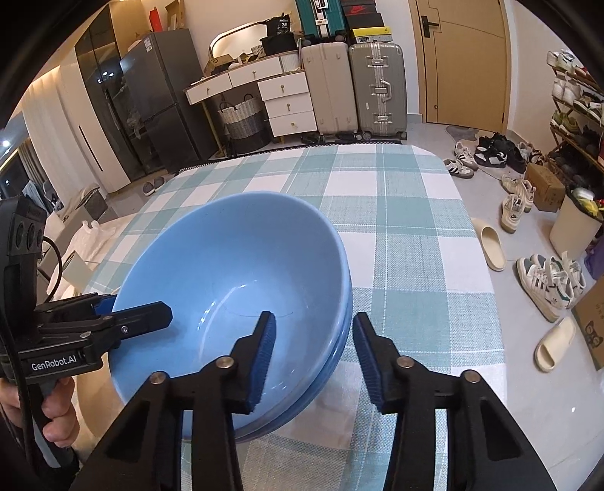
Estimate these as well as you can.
camera distance difference pixel x=367, y=126 vs pixel x=315, y=433 (m): 1.428
camera range to pixel x=449, y=365 (m): 0.177
farther-by pixel x=404, y=172 vs pixel x=332, y=387 (m): 0.197
